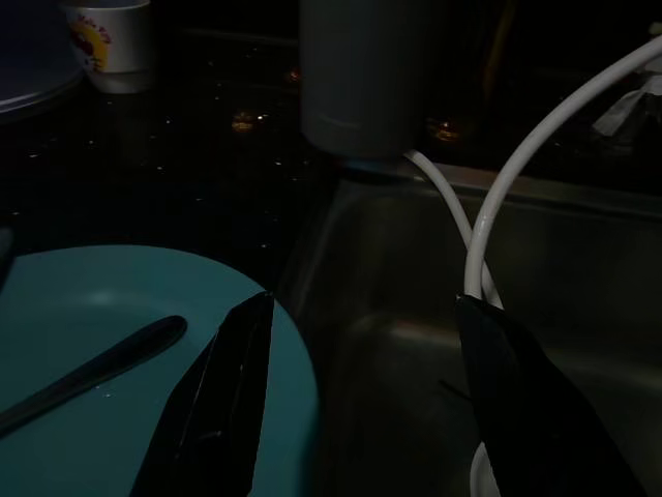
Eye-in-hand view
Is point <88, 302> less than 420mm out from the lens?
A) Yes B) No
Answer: A)
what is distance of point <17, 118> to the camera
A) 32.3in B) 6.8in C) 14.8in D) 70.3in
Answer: C)
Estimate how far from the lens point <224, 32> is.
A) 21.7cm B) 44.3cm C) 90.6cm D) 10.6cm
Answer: B)
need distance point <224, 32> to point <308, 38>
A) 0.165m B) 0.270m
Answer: A)
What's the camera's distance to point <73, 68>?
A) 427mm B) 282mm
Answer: A)
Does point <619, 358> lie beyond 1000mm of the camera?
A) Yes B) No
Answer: B)
